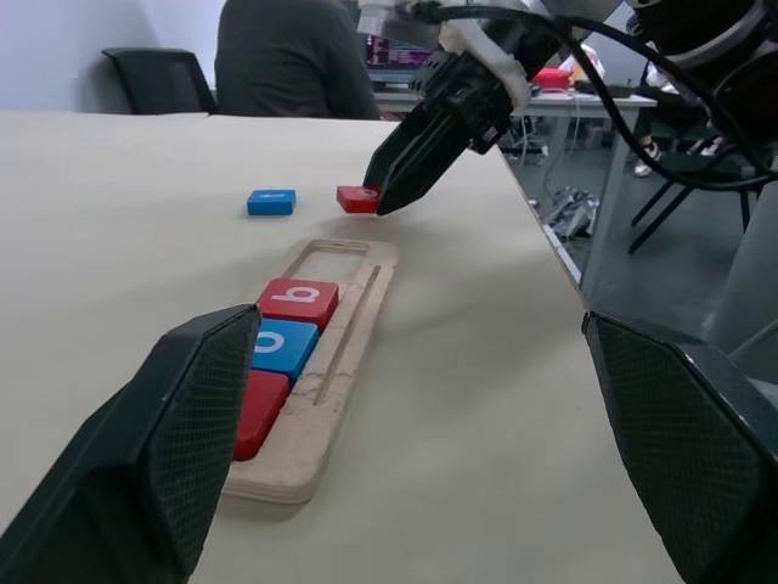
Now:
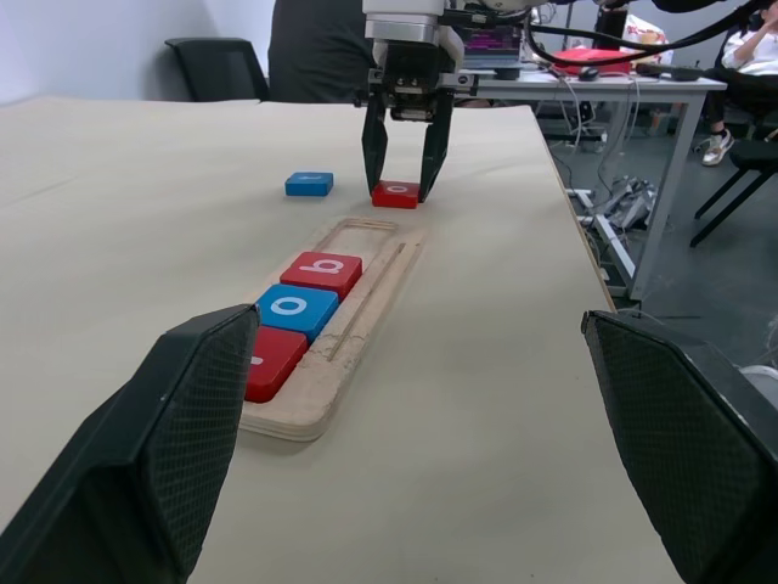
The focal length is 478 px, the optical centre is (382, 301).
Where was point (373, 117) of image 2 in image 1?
moved
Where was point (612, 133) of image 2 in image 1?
[553, 146]
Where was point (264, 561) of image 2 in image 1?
out of view
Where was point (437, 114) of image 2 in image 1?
moved
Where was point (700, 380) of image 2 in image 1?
on the gripper
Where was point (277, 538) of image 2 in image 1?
out of view
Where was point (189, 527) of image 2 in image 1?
on the gripper
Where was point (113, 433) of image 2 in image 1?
on the gripper
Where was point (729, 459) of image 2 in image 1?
on the gripper
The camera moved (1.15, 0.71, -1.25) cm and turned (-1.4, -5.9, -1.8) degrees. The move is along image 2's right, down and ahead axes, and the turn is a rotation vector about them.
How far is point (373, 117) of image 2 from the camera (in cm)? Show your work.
Match in image 1: it moved, so can't triangulate
Depth by eye ≈ 29.9 cm
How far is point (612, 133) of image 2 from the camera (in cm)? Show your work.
Match in image 1: (553, 146)
Lens distortion: small
Corrected for the turn = (553, 146) rotated by (1.4, 5.9, 1.8) degrees = (618, 132)
Disparity in x = 618 − 612 = 6 px, too small to triangulate
Depth by eye ≈ 138.3 cm
